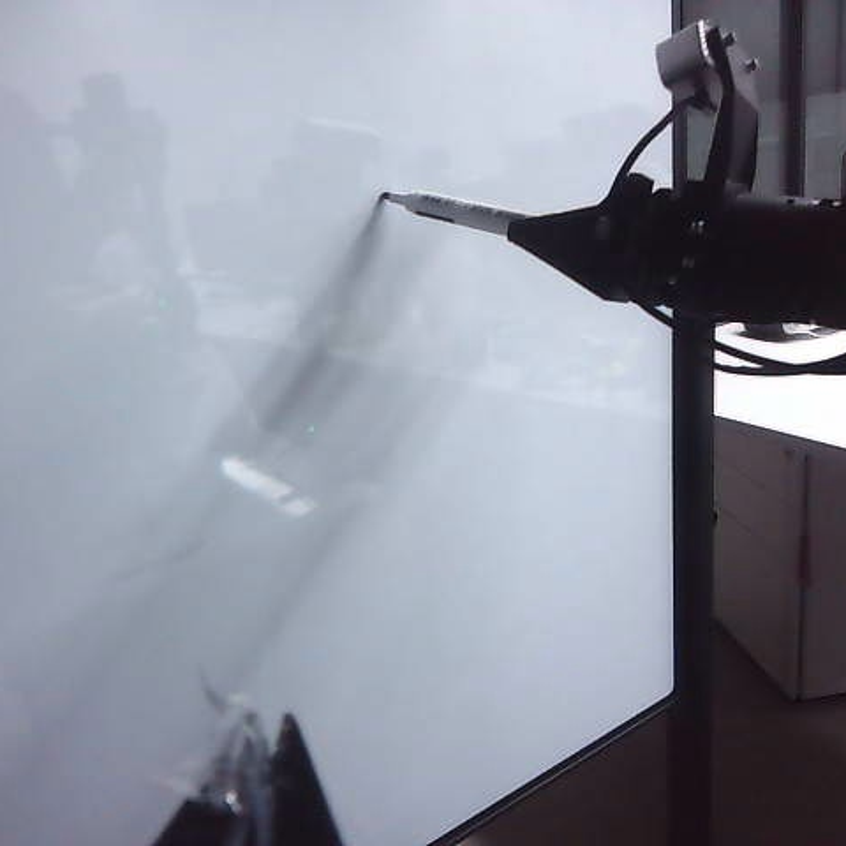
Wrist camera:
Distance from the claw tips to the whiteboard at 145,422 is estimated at 15.0 in.
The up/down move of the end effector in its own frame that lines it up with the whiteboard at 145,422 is 5.6 in down.
